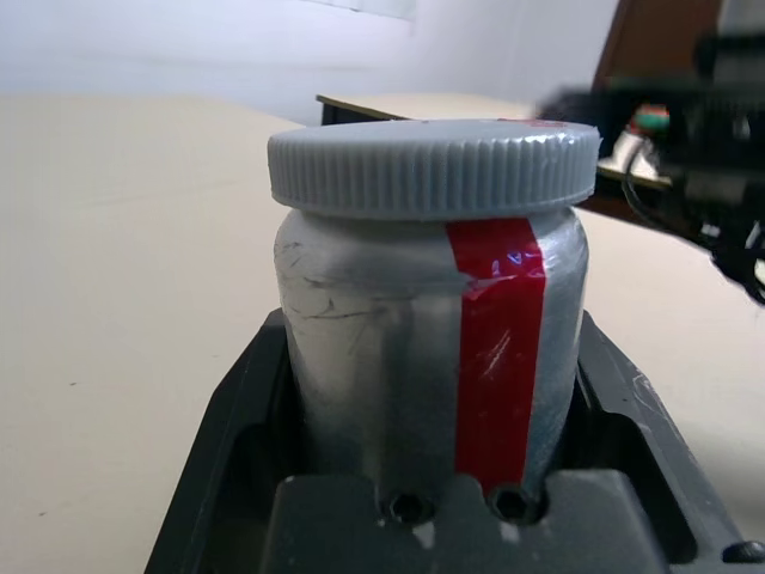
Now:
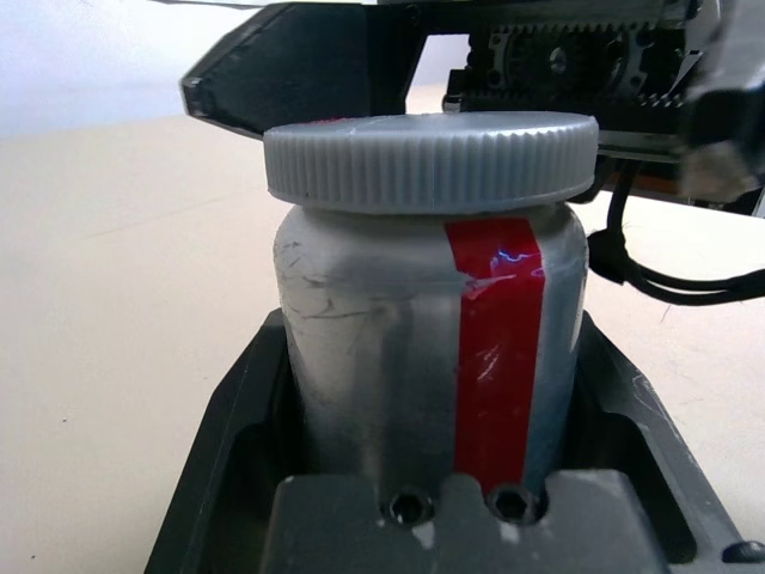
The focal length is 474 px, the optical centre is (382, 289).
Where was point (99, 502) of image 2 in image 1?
[106, 473]
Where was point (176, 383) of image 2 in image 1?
[186, 360]
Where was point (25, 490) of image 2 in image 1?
[31, 454]
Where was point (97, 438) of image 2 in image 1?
[105, 408]
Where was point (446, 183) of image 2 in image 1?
moved
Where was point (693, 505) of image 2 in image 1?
on the gripper
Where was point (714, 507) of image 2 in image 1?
on the gripper
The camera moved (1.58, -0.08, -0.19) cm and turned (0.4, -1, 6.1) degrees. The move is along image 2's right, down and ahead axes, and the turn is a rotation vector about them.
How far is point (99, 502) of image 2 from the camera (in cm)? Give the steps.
In image 1: (106, 473)
Lens distortion: small
Corrected for the turn = (106, 473) rotated by (-0.4, 1, -6.1) degrees = (137, 503)
Disparity in x = 137 - 99 = 38 px
Pixels from centre = 137 - 382 = -245 px
Depth = (focal length · move right - pixels from centre · move ahead) / disparity = (474 · 1.58 - (-245) · (-0.19)) / 38 = (748.92 - 46.55) / 38 = 702.37 / 38 = 18.5 cm
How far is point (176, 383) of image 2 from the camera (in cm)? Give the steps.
In image 1: (186, 360)
Lens distortion: small
Corrected for the turn = (186, 360) rotated by (-0.4, 1, -6.1) degrees = (204, 383)
Disparity in x = 204 - 176 = 28 px
Pixels from centre = 204 - 382 = -178 px
Depth = (focal length · move right - pixels from centre · move ahead) / disparity = (474 · 1.58 - (-178) · (-0.19)) / 28 = (748.92 - 33.82) / 28 = 715.1 / 28 = 25.5 cm
